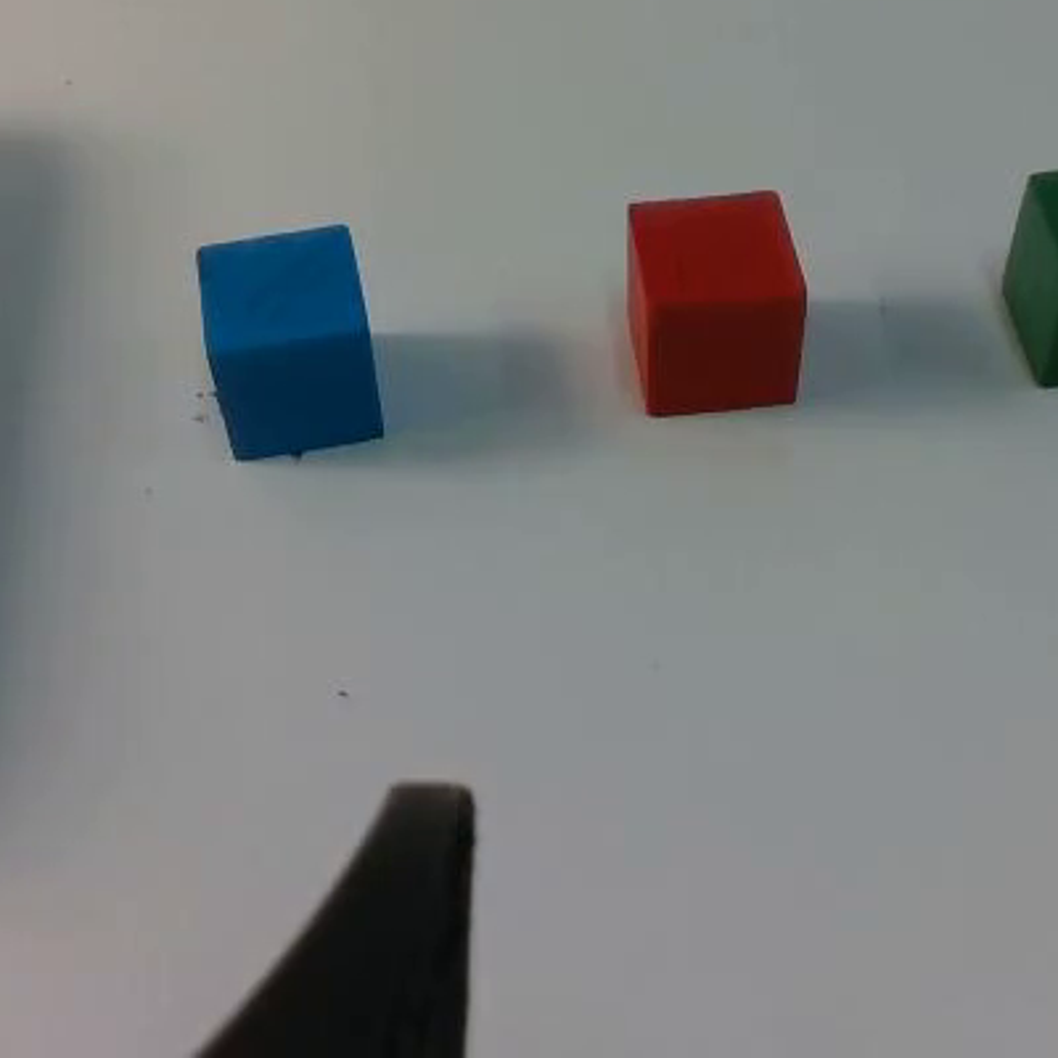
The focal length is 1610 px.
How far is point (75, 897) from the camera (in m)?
0.427
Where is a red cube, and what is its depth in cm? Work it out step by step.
Position in the image: (715, 302)
Opposite edges: (707, 195), (726, 412)
Apparent span = √((726 − 707)² + (412 − 195)²) = 218 px
Actual span ≈ 7.0 cm
Depth = focal length × actual span / apparent span = 1610 × 7.0 / 218 = 51.7 cm
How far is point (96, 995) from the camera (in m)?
0.409
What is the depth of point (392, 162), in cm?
62.4
